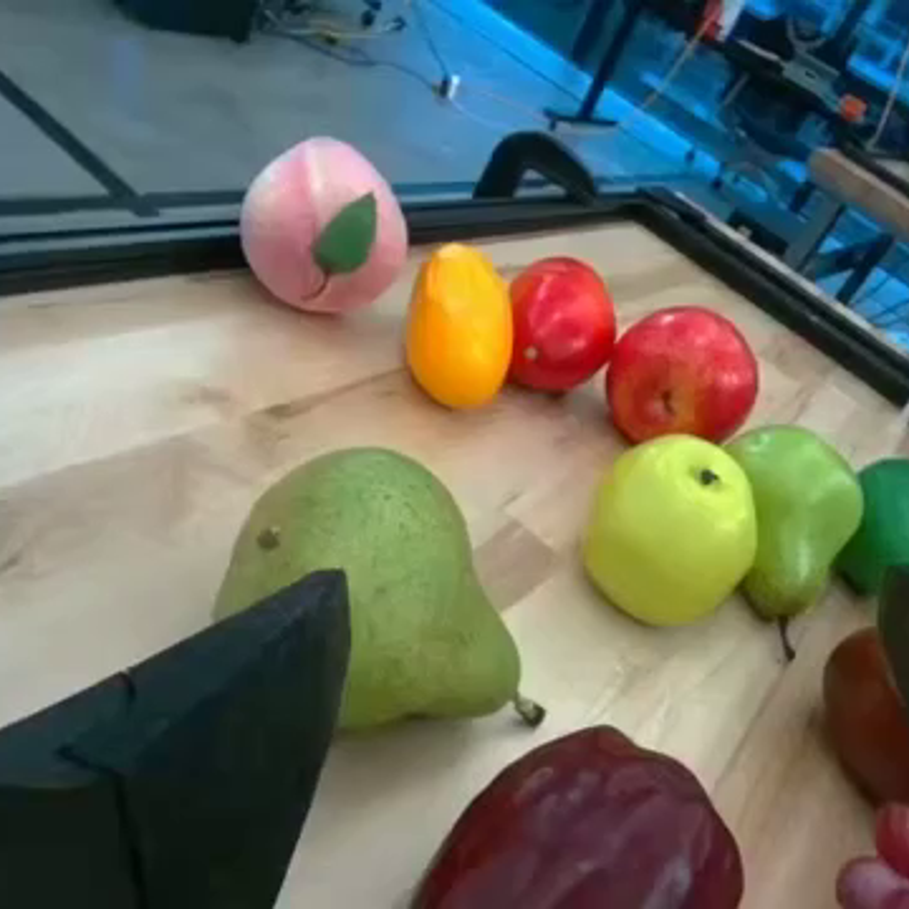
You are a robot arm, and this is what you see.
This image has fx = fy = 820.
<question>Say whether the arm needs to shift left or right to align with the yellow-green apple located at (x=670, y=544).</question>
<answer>Right.</answer>
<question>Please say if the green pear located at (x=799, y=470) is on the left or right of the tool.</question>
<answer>Right.</answer>
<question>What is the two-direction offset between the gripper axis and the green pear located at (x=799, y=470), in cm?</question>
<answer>Right by 10.8 cm, down by 7.8 cm.</answer>
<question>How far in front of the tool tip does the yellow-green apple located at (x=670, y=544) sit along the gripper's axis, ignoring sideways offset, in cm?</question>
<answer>19.0 cm.</answer>
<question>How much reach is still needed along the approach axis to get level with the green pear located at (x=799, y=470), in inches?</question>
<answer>10.2 in.</answer>
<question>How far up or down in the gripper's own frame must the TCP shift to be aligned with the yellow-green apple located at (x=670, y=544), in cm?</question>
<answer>Down by 8.2 cm.</answer>
